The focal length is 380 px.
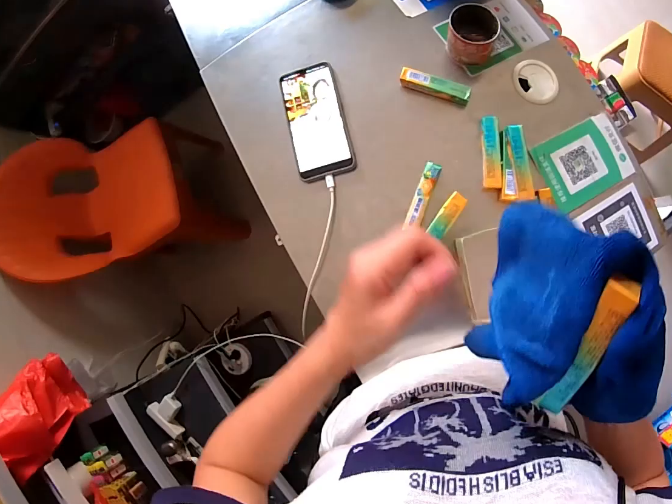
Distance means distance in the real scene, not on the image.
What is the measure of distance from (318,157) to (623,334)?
0.397 metres

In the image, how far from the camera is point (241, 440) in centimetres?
29.3

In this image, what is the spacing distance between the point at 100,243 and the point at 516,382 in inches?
41.10

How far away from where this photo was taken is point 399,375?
0.405 meters

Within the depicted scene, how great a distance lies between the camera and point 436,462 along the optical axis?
0.197 m

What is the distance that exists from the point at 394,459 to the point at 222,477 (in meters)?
0.188

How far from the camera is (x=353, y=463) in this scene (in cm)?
21.5

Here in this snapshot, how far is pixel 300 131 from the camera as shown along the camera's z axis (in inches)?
18.49

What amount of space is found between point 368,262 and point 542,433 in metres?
0.169

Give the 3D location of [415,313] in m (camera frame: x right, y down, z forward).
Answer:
(0.054, 0.042, 0.248)

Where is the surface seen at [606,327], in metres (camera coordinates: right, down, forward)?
(0.132, 0.037, 0.146)

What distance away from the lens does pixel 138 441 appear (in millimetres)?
523

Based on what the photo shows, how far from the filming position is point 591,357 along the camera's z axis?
156mm

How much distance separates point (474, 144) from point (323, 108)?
0.662 feet

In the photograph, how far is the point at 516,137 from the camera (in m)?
0.392

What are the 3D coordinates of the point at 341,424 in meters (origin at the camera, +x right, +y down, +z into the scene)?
(0.004, 0.196, 0.394)

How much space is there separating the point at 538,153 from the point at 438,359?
0.293m

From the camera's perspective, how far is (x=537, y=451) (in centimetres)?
18.2
